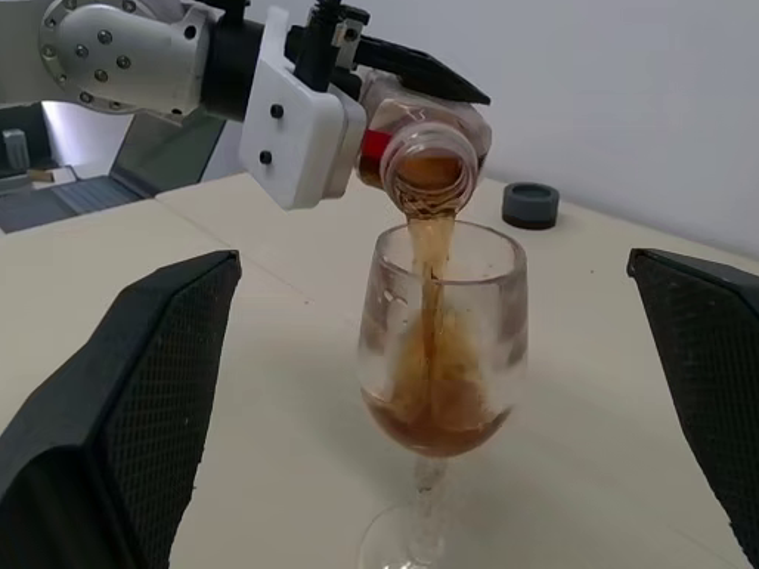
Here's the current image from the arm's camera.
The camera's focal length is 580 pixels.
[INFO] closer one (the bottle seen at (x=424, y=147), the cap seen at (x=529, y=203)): the bottle
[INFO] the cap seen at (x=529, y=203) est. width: 6.1 centimetres
